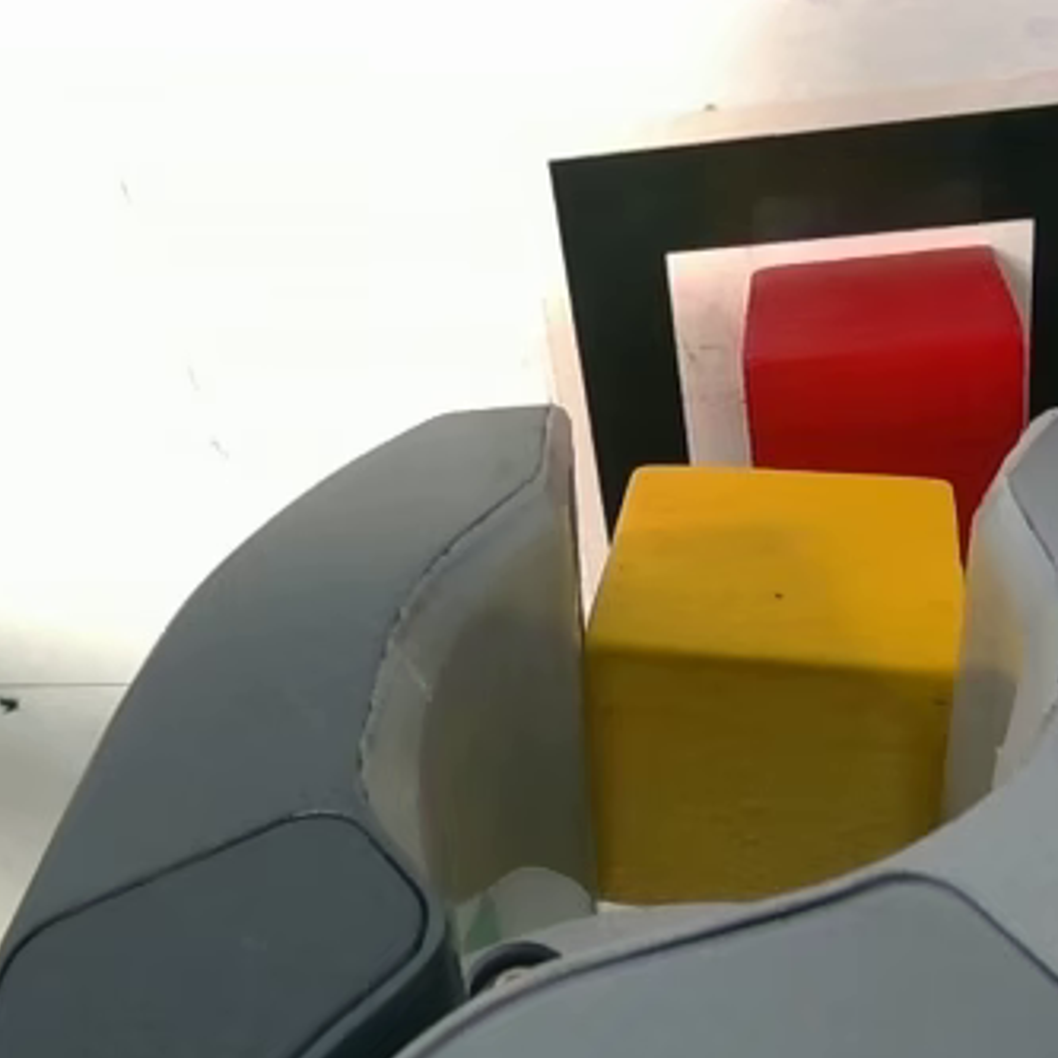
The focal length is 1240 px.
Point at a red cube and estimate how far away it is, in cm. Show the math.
Location: (878, 357)
Opposite edges: (748, 400), (1024, 400)
Size in pixels = 1024 − 748 = 276 px
Actual size ≈ 4.0 cm
Depth = focal length × actual size ÷ size in pixels = 1240 × 4.0 ÷ 276 = 18.0 cm
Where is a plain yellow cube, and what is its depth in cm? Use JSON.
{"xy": [738, 735], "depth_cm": 12.0}
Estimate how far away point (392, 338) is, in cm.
23.4
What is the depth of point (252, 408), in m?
0.247
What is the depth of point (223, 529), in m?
0.264
